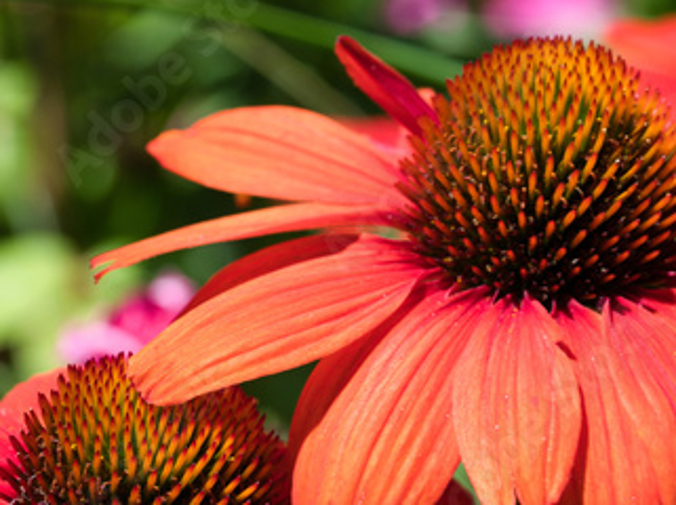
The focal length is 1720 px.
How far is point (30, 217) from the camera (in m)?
0.360
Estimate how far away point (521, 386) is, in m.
0.168
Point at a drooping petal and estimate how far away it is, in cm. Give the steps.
Location: (276, 320)
Edges: (135, 381), (418, 261)
Size in the image = √((418 - 135)² + (381 - 261)²) = 307 px
Actual size ≈ 3.1 cm
Distance from the camera = focal length · actual size / size in the image = 1720 · 3.1 / 307 = 17.4 cm
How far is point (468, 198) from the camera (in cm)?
19.8
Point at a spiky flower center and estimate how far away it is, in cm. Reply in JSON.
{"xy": [550, 177], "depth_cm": 19.5}
